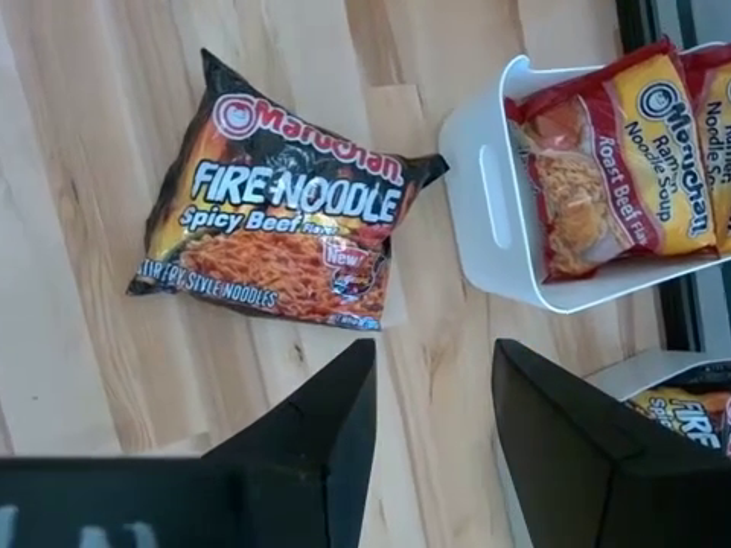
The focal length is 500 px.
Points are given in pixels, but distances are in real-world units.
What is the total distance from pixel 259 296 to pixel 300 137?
0.269ft

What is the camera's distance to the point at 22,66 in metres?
0.25

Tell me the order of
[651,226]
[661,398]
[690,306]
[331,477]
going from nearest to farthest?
[331,477]
[651,226]
[661,398]
[690,306]

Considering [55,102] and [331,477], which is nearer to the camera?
[331,477]

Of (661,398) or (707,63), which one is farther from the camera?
(661,398)

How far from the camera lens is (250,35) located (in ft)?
0.93

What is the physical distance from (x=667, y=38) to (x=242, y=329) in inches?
12.13

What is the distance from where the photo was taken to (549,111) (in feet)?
1.04

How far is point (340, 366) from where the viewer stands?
0.09 m

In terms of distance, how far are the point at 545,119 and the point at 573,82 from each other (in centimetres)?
2.8

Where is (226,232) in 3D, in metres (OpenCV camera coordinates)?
(-0.066, -0.020, 0.240)

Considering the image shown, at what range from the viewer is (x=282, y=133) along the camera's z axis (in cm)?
24.3

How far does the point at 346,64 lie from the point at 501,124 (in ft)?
0.36

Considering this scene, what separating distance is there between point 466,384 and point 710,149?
0.22 m

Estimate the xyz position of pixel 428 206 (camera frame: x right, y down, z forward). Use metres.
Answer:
(0.042, -0.044, 0.324)

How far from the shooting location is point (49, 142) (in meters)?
0.25

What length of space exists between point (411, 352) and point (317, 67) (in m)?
0.19

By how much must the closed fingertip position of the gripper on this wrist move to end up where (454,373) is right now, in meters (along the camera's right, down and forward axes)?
(0.044, 0.048, 0.223)

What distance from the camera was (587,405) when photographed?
0.07 metres

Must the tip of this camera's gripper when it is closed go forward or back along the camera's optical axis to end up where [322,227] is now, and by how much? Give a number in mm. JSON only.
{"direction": "forward", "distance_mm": 140}

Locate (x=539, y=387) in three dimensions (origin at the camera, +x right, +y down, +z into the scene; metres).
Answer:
(0.028, 0.018, 0.078)

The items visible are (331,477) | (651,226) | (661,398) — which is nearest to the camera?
(331,477)

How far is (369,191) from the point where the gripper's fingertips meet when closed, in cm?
16.3

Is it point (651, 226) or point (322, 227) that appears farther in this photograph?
point (651, 226)

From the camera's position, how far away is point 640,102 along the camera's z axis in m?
0.30

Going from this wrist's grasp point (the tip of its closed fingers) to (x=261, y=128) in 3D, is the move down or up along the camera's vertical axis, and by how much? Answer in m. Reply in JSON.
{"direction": "up", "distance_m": 0.089}

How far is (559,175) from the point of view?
316 mm
